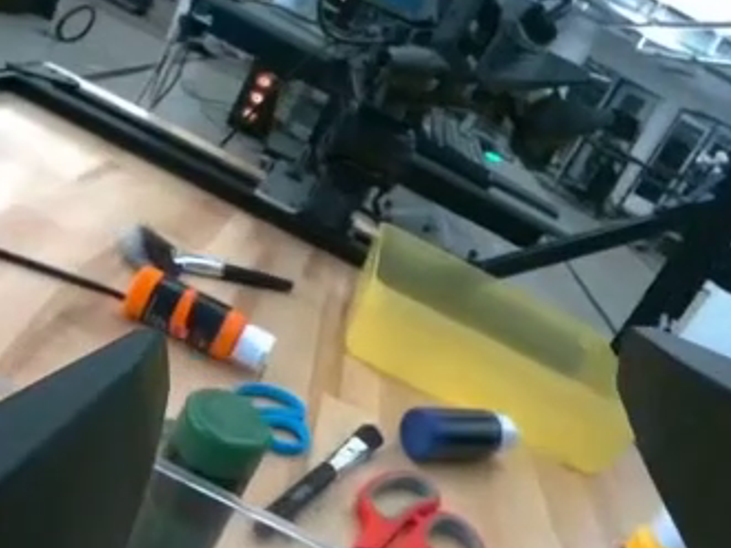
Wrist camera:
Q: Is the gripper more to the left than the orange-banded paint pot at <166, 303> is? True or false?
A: False
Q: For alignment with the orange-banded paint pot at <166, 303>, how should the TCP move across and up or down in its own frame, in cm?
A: Left by 12.0cm, down by 14.8cm
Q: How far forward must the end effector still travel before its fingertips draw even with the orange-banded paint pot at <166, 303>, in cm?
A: 32.4cm
